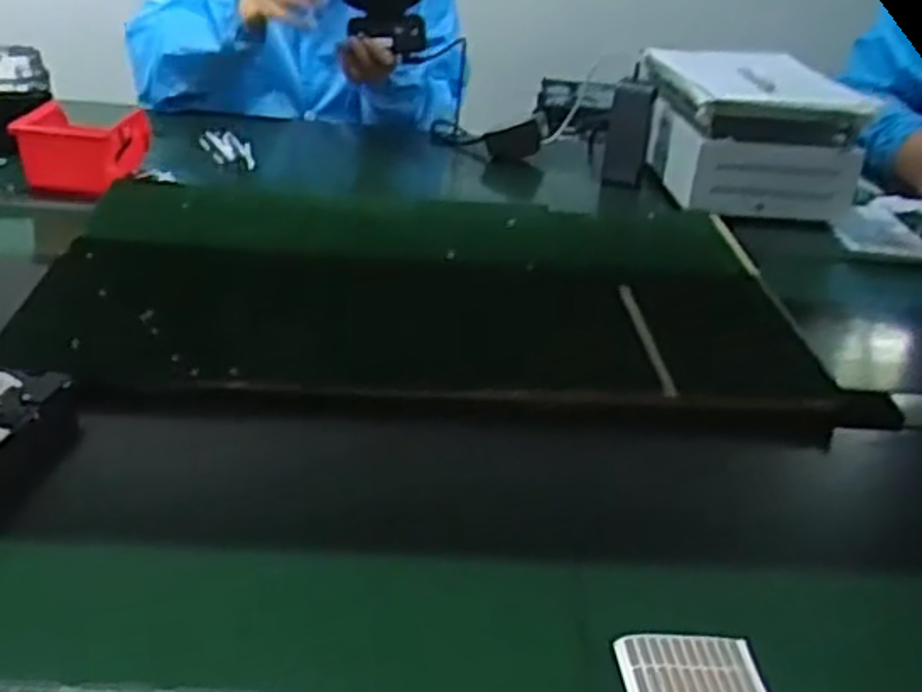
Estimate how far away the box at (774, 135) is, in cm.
123.6
